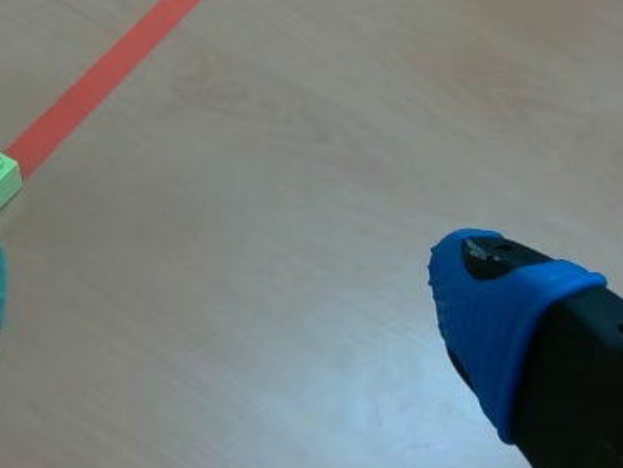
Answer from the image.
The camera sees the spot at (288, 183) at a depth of 0.355 m.
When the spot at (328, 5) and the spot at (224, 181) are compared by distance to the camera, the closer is the spot at (224, 181).
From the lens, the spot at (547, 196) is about 0.389 m away.
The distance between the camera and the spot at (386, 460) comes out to 0.290 m.
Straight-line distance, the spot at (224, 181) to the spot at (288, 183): 0.034 m.
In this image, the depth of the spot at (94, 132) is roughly 0.346 m.
